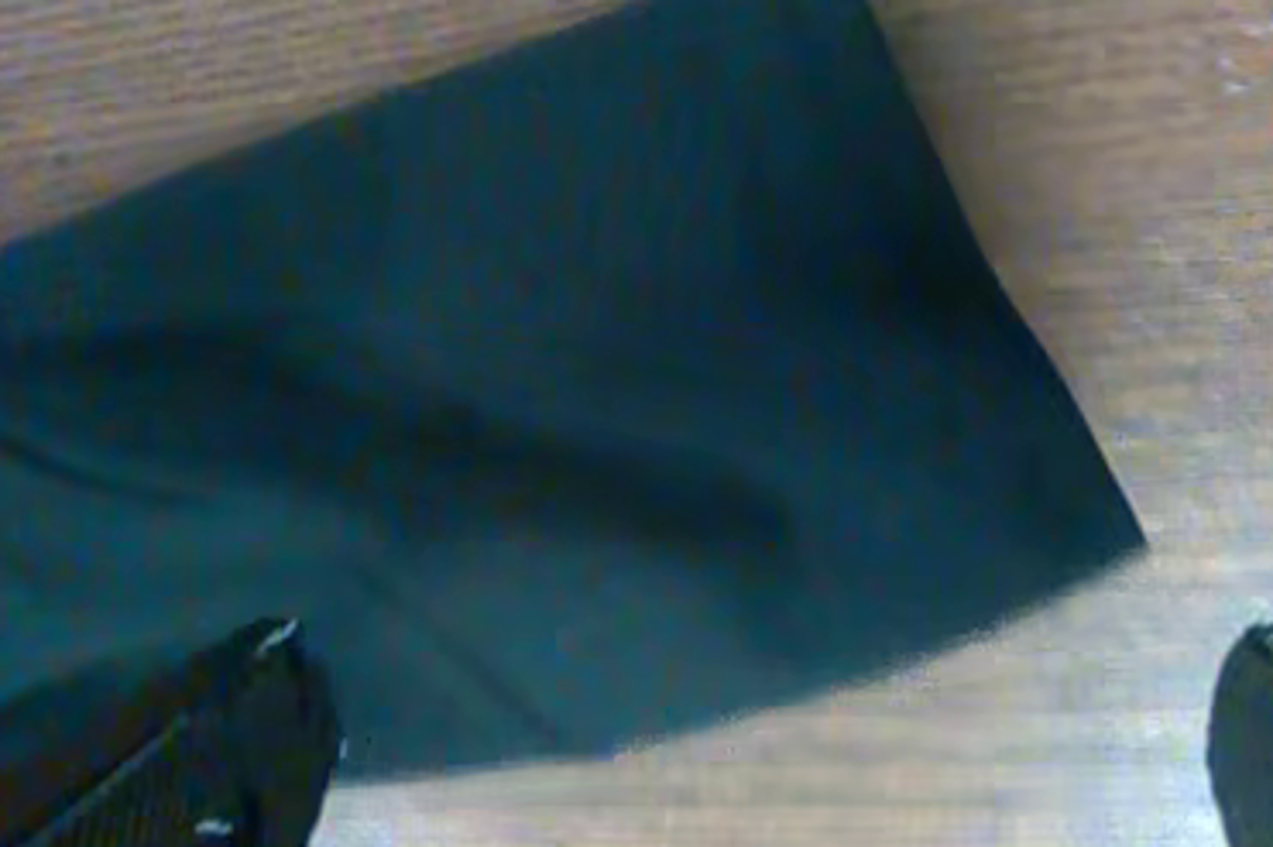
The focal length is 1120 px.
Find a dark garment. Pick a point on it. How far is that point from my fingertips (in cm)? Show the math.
Where the fingertips would meet: at (763, 685), depth ≈ 9.5 cm
Dark garment: at (536, 382), depth ≈ 15.8 cm
Ahead = object depth − fingertip depth = 15.8 − 9.5 = 6.3 cm
Right of the fingertips ≈ -3.2 cm
Down from the fingertips ≈ -2.0 cm
Straight-line distance = √(ahead² + right² + down²) = √(6.3² + (-3.2)² + (-2.0)²) = 7.3 cm
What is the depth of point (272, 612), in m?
0.17
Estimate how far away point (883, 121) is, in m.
0.15
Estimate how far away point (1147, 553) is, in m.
0.14
